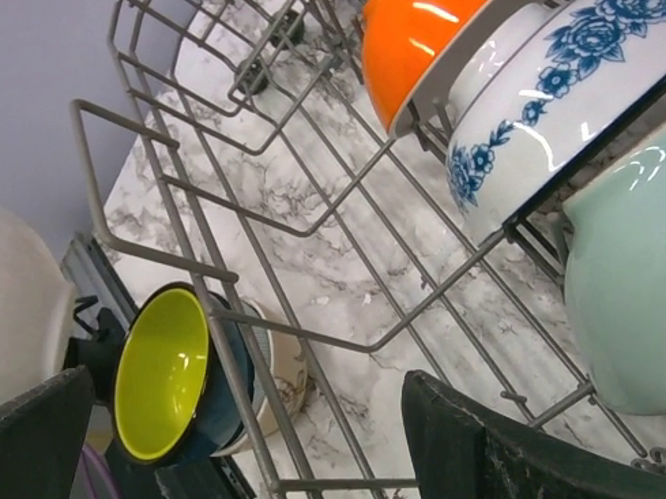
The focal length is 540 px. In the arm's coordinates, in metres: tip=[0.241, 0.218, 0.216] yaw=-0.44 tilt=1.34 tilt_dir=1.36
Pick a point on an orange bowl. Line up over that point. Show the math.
Orange bowl: pixel (413, 18)
Spot straight below the gripper: (530, 444)
Offset right in the picture: about 0.034 m (measured in the arm's xy plane; from this camera angle, the point appears left of the landing spot)
Offset up in the picture: about 0.171 m
Picture right, in the arm's axes = (cos(yaw), sin(yaw)) = (cos(-0.44), sin(-0.44)) = (0.905, -0.426)
Picture up, in the arm's axes = (-sin(yaw), cos(yaw)) = (0.426, 0.905)
Move = offset right * picture right + offset up * picture up = 0.034 * (0.905, -0.426) + 0.171 * (0.426, 0.905) = (0.104, 0.140) m
New position = tip + move = (0.241, 0.218) + (0.104, 0.140) = (0.345, 0.358) m
Distance to move = sqrt(0.104^2 + 0.140^2) = 0.174 m
Already lined up (within 0.02 m)? 0.174 >= 0.02, so no
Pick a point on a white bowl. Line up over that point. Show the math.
White bowl: pixel (624, 34)
Spot straight below the gripper: (530, 444)
Offset right in the picture: about 0.100 m
Offset up in the picture: about 0.106 m
Picture right, in the arm's axes = (cos(yaw), sin(yaw)) = (cos(-0.44), sin(-0.44)) = (0.905, -0.426)
Picture up, in the arm's axes = (-sin(yaw), cos(yaw)) = (0.426, 0.905)
Move = offset right * picture right + offset up * picture up = 0.100 * (0.905, -0.426) + 0.106 * (0.426, 0.905) = (0.136, 0.053) m
New position = tip + move = (0.241, 0.218) + (0.136, 0.053) = (0.377, 0.271) m
Distance to move = sqrt(0.136^2 + 0.053^2) = 0.146 m
Already lined up (within 0.02 m)? 0.146 >= 0.02, so no
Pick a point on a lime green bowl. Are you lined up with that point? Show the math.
Lime green bowl: pixel (168, 348)
Spot straight below the gripper: (530, 444)
Offset right in the picture: about -0.214 m
Offset up in the picture: about 0.086 m
Picture right, in the arm's axes = (cos(yaw), sin(yaw)) = (cos(-0.44), sin(-0.44)) = (0.905, -0.426)
Picture up, in the arm's axes = (-sin(yaw), cos(yaw)) = (0.426, 0.905)
Move = offset right * picture right + offset up * picture up = -0.214 * (0.905, -0.426) + 0.086 * (0.426, 0.905) = (-0.157, 0.169) m
New position = tip + move = (0.241, 0.218) + (-0.157, 0.169) = (0.084, 0.387) m
Distance to move = sqrt((-0.157)^2 + 0.169^2) = 0.231 m
Lined up (within 0.02 m)? 0.231 >= 0.02, so no
